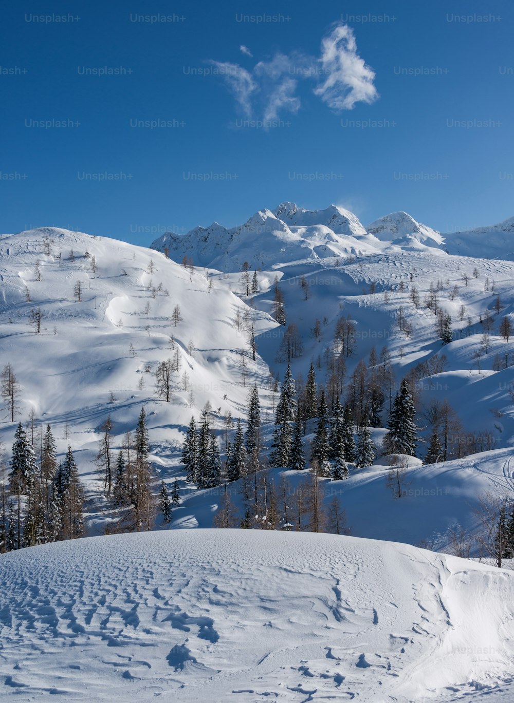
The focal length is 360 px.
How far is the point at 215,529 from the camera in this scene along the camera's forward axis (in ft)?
37.5

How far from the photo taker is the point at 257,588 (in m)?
7.92

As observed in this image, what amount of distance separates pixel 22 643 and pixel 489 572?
37.6 feet

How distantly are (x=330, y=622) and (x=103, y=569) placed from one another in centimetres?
545

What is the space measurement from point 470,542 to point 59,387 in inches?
2464

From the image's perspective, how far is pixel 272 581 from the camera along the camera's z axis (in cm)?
815

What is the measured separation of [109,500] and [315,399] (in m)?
40.0

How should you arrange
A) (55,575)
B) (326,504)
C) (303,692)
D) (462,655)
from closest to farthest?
(303,692) → (462,655) → (55,575) → (326,504)

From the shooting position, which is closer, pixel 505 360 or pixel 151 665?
pixel 151 665

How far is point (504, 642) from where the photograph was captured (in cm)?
812

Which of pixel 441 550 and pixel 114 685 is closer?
pixel 114 685

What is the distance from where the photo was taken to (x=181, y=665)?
6.15 metres

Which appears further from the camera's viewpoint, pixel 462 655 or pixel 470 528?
pixel 470 528

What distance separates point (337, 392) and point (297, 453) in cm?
3279

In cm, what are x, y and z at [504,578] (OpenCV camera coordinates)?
(695, 638, 1004)

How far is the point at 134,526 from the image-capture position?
83.8 ft

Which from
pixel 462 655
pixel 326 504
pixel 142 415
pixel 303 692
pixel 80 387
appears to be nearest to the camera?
pixel 303 692

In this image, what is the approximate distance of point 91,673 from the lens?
19.5 ft

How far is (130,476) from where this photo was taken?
1390 inches

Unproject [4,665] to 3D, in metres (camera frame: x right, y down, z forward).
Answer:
(-4.31, 5.38, 6.11)

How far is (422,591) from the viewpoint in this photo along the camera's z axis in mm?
8500

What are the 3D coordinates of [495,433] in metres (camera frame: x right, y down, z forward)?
(33.81, 11.67, 50.72)

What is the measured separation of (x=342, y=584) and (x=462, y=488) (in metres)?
29.6
